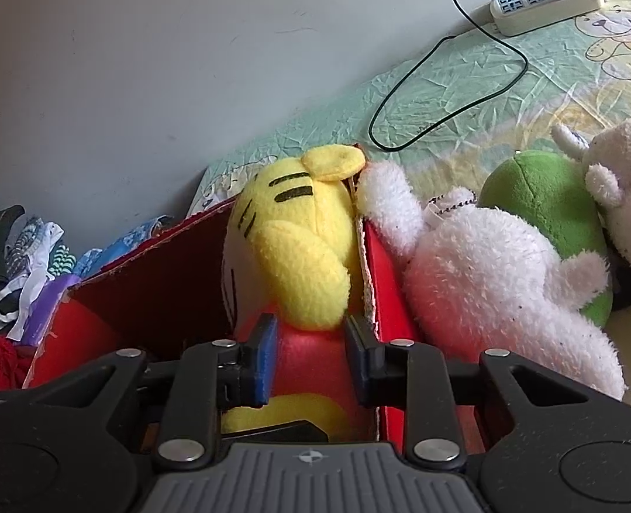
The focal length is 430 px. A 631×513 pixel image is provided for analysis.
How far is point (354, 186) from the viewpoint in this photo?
0.661 ft

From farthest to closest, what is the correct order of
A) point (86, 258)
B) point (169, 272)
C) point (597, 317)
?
point (86, 258) → point (169, 272) → point (597, 317)

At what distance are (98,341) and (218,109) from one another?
0.45 metres

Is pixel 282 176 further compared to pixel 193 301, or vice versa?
pixel 193 301

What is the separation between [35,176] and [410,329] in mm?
875

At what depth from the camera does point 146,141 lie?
2.355 feet

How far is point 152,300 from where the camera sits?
0.35 meters

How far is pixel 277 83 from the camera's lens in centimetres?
64.4

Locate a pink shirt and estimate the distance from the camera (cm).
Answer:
(299, 368), 15.6 cm

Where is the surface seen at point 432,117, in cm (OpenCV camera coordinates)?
(13.5, -15.7, 46.9)

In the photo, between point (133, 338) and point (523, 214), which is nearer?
point (523, 214)

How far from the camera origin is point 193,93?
0.66m

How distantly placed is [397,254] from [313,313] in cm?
6.2

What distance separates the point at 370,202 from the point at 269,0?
504 mm

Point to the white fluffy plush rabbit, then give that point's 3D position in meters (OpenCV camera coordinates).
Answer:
[499, 281], at (0.078, 0.012, 0.174)

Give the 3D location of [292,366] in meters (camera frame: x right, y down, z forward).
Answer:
(-0.008, 0.040, 0.157)

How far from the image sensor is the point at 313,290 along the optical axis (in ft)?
0.52

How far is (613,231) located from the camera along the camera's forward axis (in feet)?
0.67

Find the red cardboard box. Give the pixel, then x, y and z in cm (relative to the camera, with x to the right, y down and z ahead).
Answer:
(148,299), at (-13.9, 3.8, 34.6)

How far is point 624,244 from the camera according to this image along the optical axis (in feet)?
0.63
